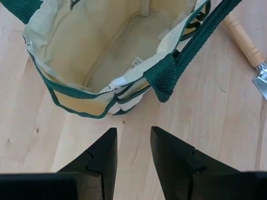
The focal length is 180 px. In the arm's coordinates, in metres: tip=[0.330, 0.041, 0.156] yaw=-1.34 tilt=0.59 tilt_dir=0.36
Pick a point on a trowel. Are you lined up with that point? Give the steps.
Trowel: pixel (264, 72)
Spot straight below the gripper: (132, 139)
Error right in the image ≈ 0.193 m
Error up in the image ≈ 0.094 m
Image right, in the arm's axes = (cos(yaw), sin(yaw)) = (cos(-1.34), sin(-1.34)) = (0.229, -0.973)
Image up, in the arm's axes = (-sin(yaw), cos(yaw)) = (0.973, 0.229)
Move = error right × image right + error up × image up = 0.193 × (0.229, -0.973) + 0.094 × (0.973, 0.229) = (0.136, -0.166) m
New position = tip + move = (0.330, 0.041) + (0.136, -0.166) = (0.466, -0.125) m
Length of the move = √(0.136² + (-0.166)²) = 0.215 m
Lined up (within 0.02 m)? 0.215 ≥ 0.02, so no
